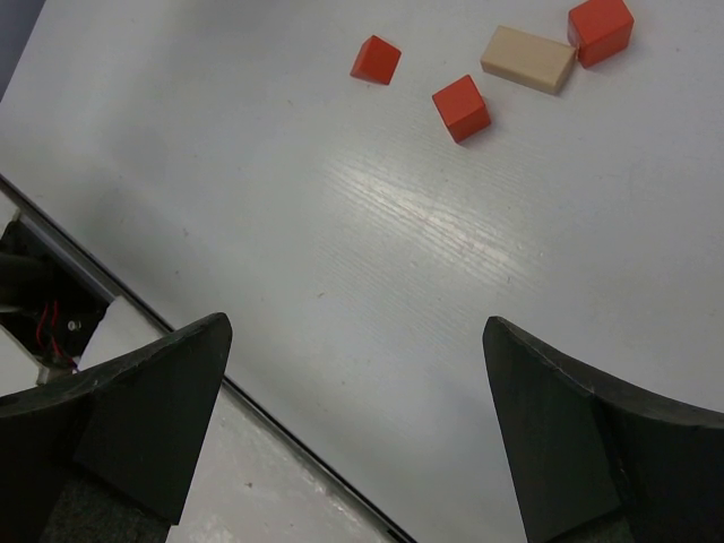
[request] Is the red-orange cube at (x=460, y=106) small enough across to fit a 5.5cm opening?
[reply] yes
[request] Tell me the distance from the viewpoint to the red-orange cube at (x=460, y=106). Answer in centimetres.
[reply] Maybe 30.6cm.
